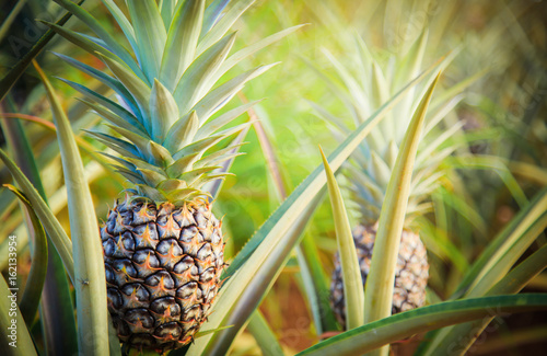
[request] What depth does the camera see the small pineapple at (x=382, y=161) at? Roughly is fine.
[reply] Close to 17in.
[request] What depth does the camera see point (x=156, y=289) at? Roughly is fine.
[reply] Close to 12in.
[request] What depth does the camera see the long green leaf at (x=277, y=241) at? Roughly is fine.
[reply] Close to 13in.
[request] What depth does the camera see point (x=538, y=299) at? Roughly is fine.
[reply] Close to 10in.
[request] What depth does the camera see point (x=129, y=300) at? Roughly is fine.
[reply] Close to 12in.
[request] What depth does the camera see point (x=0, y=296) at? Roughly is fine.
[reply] Close to 10in.
